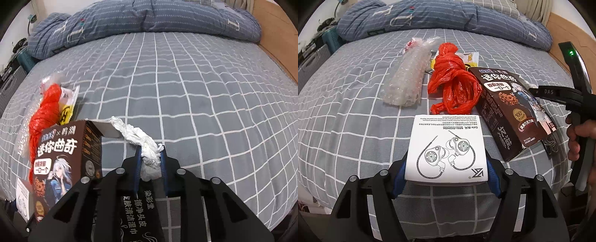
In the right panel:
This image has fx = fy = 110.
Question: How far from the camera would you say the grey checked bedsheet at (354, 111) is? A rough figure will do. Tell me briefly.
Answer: Its depth is about 150 millimetres.

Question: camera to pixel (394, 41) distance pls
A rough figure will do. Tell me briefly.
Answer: Its depth is about 387 millimetres.

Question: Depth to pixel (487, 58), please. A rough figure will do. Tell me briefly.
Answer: Approximately 299 millimetres.

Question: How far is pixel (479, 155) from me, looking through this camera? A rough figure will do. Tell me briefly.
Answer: Roughly 95 millimetres from the viewpoint.

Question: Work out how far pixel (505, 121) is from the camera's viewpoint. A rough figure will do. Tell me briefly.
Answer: Approximately 115 millimetres.

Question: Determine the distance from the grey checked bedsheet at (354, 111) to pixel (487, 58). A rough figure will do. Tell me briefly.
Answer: 370 millimetres

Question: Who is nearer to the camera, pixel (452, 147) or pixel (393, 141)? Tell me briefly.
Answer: Going with pixel (452, 147).

